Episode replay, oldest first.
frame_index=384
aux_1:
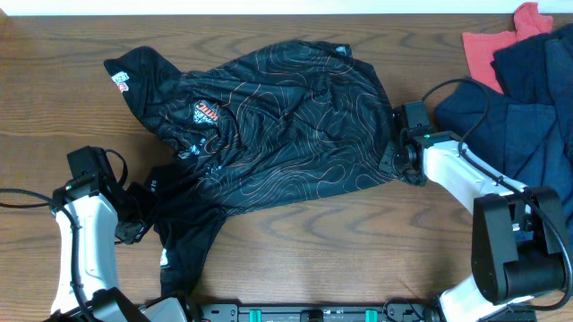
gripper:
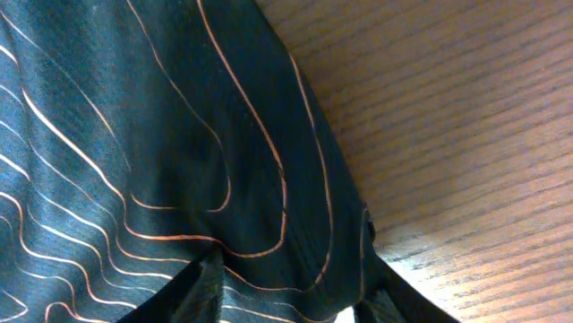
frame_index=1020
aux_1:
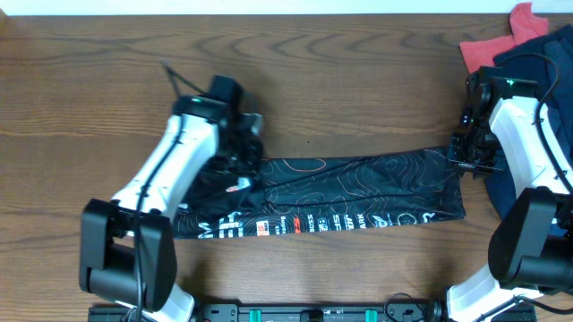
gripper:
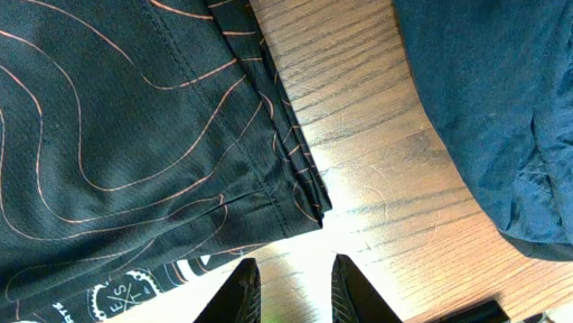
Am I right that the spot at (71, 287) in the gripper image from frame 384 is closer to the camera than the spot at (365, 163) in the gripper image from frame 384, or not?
no
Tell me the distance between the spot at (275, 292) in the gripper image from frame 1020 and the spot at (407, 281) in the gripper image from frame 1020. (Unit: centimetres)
From the spot at (275, 292) in the gripper image from frame 1020 to the spot at (407, 281) in the gripper image from frame 1020 it is 10.2 cm.
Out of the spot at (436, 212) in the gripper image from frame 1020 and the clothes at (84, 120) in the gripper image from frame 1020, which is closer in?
Between the spot at (436, 212) in the gripper image from frame 1020 and the clothes at (84, 120) in the gripper image from frame 1020, the lens is nearest to the clothes at (84, 120) in the gripper image from frame 1020.
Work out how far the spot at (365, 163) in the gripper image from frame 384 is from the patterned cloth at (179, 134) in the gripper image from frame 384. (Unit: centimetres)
The straight-line distance between the spot at (365, 163) in the gripper image from frame 384 and the patterned cloth at (179, 134) in the gripper image from frame 384 is 5.5 cm.
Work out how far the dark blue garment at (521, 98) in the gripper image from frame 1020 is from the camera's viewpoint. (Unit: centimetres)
The camera is separated from the dark blue garment at (521, 98) in the gripper image from frame 1020 by 15.4 cm.
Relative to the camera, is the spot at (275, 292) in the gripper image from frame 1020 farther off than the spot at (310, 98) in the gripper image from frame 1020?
yes
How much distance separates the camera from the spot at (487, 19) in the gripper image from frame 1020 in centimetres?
The picture puts the spot at (487, 19) in the gripper image from frame 1020 at a depth of 13.4 cm.
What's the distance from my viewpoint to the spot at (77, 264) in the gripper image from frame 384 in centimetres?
From where the picture was taken, the spot at (77, 264) in the gripper image from frame 384 is about 10.8 cm away.
